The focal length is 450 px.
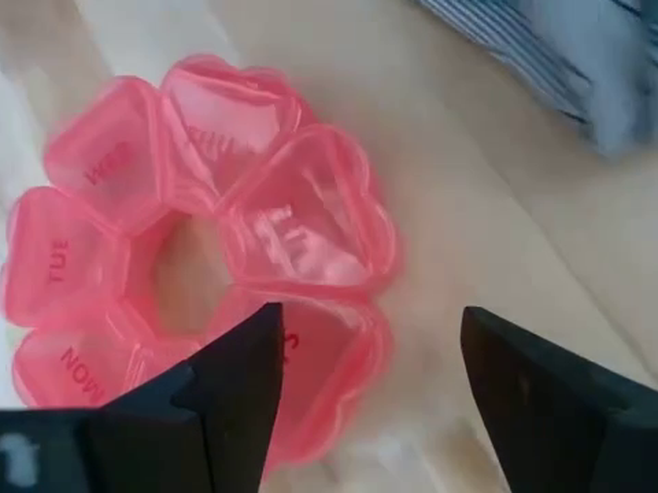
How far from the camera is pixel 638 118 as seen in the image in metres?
0.090

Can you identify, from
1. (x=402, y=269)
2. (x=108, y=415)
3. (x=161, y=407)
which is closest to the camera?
(x=108, y=415)

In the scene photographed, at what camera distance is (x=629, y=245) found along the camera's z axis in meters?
0.090

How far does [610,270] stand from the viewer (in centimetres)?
9.1

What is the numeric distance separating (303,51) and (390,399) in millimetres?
89

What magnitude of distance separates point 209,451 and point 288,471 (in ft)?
0.194

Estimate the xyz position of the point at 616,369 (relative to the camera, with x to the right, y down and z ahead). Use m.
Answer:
(0.060, 0.026, 0.090)

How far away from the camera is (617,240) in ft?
0.297

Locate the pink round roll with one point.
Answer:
(200, 247)

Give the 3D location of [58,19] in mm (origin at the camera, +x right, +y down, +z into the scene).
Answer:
(-83, -70, 137)

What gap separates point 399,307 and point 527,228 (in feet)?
0.109

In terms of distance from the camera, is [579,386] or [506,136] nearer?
[579,386]

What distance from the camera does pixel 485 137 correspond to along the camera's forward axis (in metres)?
0.098

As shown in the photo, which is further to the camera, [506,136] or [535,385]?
[506,136]

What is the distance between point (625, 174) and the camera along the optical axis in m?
0.091

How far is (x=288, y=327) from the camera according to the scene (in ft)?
0.346

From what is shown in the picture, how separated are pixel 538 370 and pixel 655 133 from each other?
5.7cm

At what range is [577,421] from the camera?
0.205 ft
